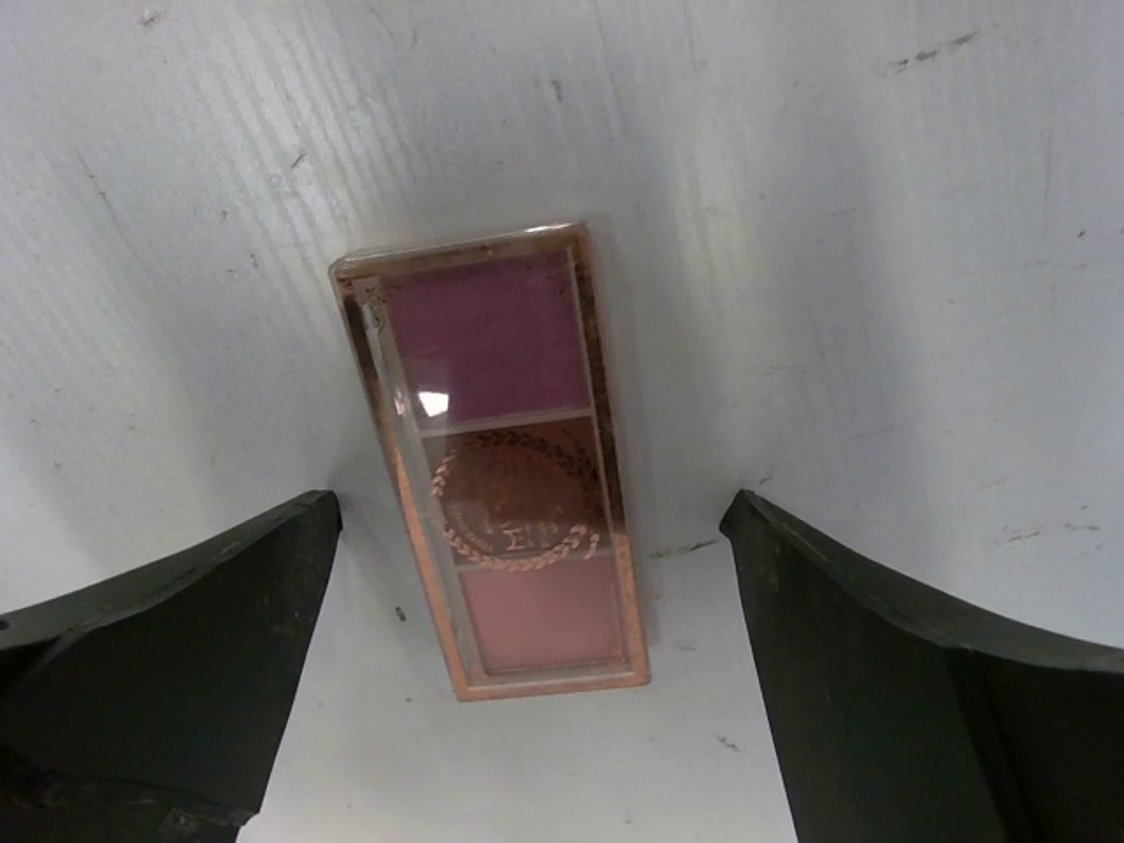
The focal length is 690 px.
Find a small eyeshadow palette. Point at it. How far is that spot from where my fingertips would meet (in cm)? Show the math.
Where the fingertips would meet: pixel (533, 508), depth ≈ 14.9 cm
Small eyeshadow palette: pixel (475, 334), depth ≈ 13.1 cm
Forward = object depth - fingertip depth = 13.1 - 14.9 = -1.8 cm
Right of the fingertips ≈ -1.0 cm
Down from the fingertips ≈ -3.5 cm
Straight-line distance = sqrt(forward^2 + right^2 + down^2) = sqrt((-1.8)^2 + (-1.0)^2 + (-3.5)^2) = 4.1 cm
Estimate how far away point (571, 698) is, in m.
0.175
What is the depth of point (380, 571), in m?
0.160
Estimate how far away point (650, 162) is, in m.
0.120
